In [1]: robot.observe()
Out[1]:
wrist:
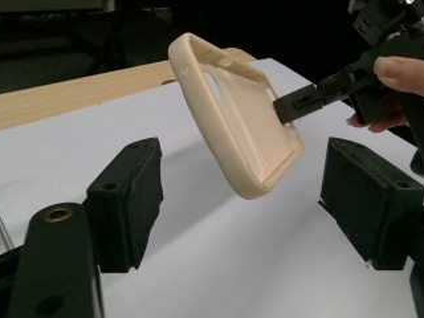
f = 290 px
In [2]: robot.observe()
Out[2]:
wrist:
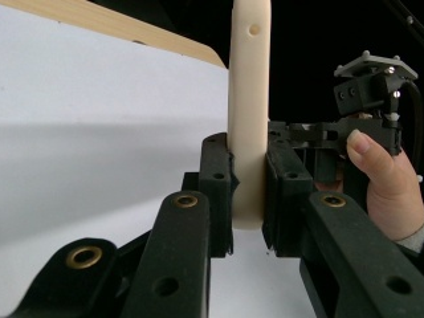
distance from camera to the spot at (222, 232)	8.5 centimeters
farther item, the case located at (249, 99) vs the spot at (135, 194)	the spot at (135, 194)
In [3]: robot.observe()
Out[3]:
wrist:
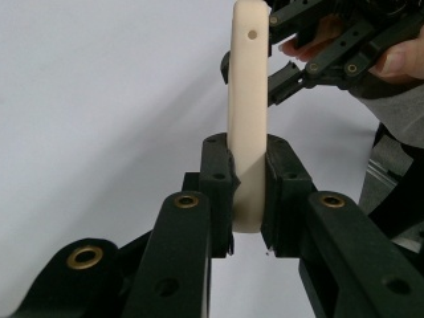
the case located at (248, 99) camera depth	10.1 centimeters
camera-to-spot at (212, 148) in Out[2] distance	10.7 centimeters
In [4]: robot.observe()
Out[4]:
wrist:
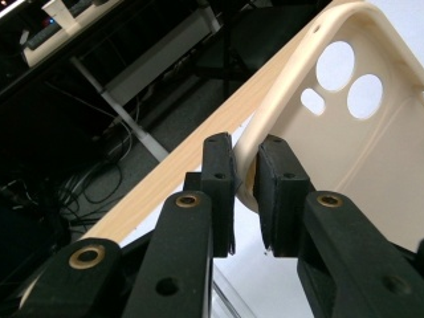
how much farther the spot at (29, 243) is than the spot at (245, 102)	85.1 centimeters
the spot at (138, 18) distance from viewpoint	166.5 centimeters
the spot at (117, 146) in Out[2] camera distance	29.4 centimeters
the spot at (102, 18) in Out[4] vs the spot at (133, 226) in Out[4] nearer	the spot at (133, 226) in Out[4]
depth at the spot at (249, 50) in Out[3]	10.1 centimeters
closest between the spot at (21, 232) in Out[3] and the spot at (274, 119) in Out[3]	the spot at (21, 232) in Out[3]
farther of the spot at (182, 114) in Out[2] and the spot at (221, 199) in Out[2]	the spot at (182, 114) in Out[2]
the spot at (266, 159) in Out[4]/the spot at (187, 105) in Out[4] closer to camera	the spot at (266, 159) in Out[4]
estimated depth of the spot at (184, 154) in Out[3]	29.7 centimeters
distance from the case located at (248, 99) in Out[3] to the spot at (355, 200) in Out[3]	29.1 centimeters
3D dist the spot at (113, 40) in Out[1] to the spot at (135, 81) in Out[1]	47.1 centimeters
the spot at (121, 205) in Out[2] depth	26.1 centimeters
